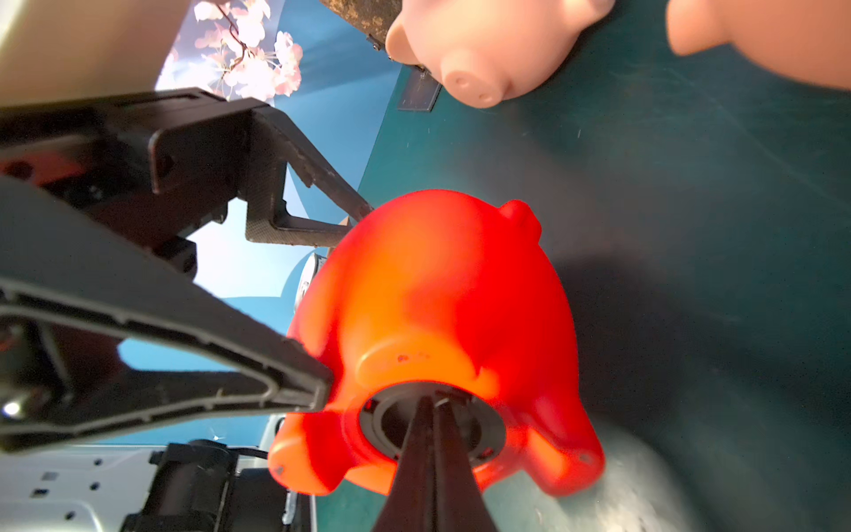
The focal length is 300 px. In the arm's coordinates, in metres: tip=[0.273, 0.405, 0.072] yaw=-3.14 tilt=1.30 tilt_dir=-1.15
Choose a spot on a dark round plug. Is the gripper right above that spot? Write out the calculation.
Dark round plug: pixel (487, 428)
Where the gripper would land: (426, 420)
Error right in the image ≈ 0.018 m
Error up in the image ≈ -0.003 m
Image right, in the arm's axes = (cos(yaw), sin(yaw)) = (cos(-3.14), sin(-3.14)) = (-1.000, -0.002)
Image up, in the arm's axes = (-sin(yaw), cos(yaw)) = (0.002, -1.000)
Move = error right * image right + error up * image up = 0.018 * (-1.000, -0.002) + (-0.003) * (0.002, -1.000) = (-0.018, 0.003) m
Target = tip + move = (0.273, 0.405) + (-0.018, 0.003) = (0.255, 0.408) m
Length of the move = sqrt((-0.018)^2 + 0.003^2) = 0.018 m
Lined up (within 0.02 m)? 0.018 < 0.02, so yes
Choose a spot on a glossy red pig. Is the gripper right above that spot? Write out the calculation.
Glossy red pig: pixel (442, 312)
Where the gripper would land: (426, 420)
Error right in the image ≈ 0.034 m
Error up in the image ≈ 0.017 m
Image right, in the arm's axes = (cos(yaw), sin(yaw)) = (cos(-3.14), sin(-3.14)) = (-1.000, -0.002)
Image up, in the arm's axes = (-sin(yaw), cos(yaw)) = (0.002, -1.000)
Move = error right * image right + error up * image up = 0.034 * (-1.000, -0.002) + 0.017 * (0.002, -1.000) = (-0.034, -0.017) m
Target = tip + move = (0.273, 0.405) + (-0.034, -0.017) = (0.239, 0.388) m
Length of the move = sqrt((-0.034)^2 + (-0.017)^2) = 0.038 m
Lined up (within 0.02 m)? 0.038 >= 0.02, so no
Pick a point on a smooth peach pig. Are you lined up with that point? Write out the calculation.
Smooth peach pig: pixel (484, 51)
Where the gripper would land: (426, 420)
Error right in the image ≈ 0.042 m
Error up in the image ≈ 0.162 m
Image right, in the arm's axes = (cos(yaw), sin(yaw)) = (cos(-3.14), sin(-3.14)) = (-1.000, -0.002)
Image up, in the arm's axes = (-sin(yaw), cos(yaw)) = (0.002, -1.000)
Move = error right * image right + error up * image up = 0.042 * (-1.000, -0.002) + 0.162 * (0.002, -1.000) = (-0.042, -0.162) m
Target = tip + move = (0.273, 0.405) + (-0.042, -0.162) = (0.231, 0.243) m
Length of the move = sqrt((-0.042)^2 + (-0.162)^2) = 0.167 m
Lined up (within 0.02 m)? 0.167 >= 0.02, so no
